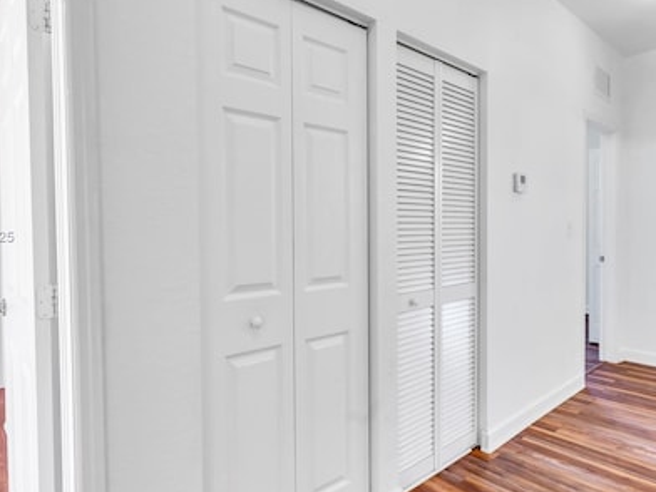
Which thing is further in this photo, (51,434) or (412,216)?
(412,216)

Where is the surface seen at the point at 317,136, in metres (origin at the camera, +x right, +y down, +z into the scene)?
(-0.04, -0.40, 1.68)

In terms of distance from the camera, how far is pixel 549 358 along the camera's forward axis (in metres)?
3.05

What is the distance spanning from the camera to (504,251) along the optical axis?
2599 millimetres

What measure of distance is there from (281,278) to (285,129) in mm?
515

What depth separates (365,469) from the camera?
6.25ft

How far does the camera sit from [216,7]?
1407mm

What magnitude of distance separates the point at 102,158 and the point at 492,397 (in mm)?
2287

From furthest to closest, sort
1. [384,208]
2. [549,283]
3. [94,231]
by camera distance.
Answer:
[549,283]
[384,208]
[94,231]

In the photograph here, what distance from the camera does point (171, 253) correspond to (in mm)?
1274

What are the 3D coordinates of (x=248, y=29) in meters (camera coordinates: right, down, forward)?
(-0.26, -0.71, 1.48)

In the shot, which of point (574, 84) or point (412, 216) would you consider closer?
point (412, 216)

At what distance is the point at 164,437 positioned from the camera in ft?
4.19

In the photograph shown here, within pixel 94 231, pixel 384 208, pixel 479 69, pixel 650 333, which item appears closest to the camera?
pixel 94 231

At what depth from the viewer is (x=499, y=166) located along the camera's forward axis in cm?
253

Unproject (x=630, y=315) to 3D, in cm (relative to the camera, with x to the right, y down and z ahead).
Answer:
(275, 63, 414)

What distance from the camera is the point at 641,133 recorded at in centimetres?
402

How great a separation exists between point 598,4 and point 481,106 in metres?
1.50

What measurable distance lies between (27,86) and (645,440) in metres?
3.38

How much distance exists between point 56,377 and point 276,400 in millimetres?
682

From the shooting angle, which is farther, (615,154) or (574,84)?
(615,154)

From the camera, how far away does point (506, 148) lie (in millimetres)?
2578

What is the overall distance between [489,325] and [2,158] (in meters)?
2.44
